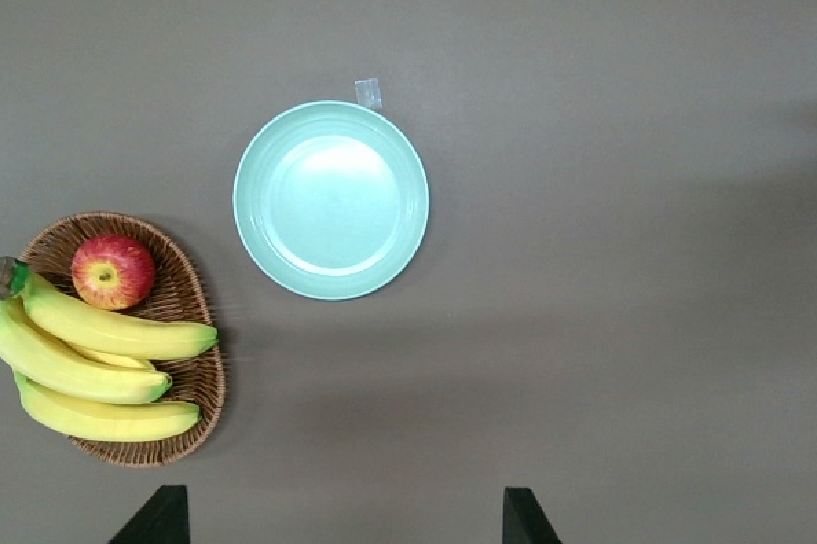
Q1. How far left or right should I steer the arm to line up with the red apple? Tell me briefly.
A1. Roughly 248 millimetres left for the red apple.

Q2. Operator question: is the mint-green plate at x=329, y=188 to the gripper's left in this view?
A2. yes

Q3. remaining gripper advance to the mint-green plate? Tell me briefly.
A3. Roughly 398 millimetres ahead of the tips.

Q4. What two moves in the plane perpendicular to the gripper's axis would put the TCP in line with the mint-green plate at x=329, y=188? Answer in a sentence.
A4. Shift 44 millimetres left and 139 millimetres up.

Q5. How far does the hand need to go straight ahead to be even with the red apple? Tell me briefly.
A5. Around 350 millimetres to go.

